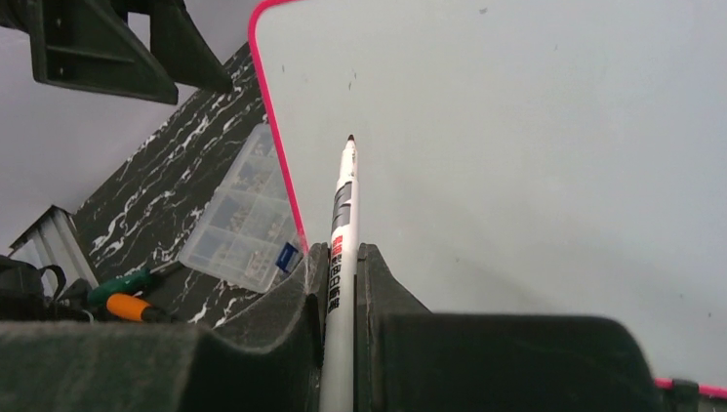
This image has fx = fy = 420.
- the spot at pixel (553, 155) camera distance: 240 mm
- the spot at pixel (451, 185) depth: 275 mm
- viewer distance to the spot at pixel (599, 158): 231 mm
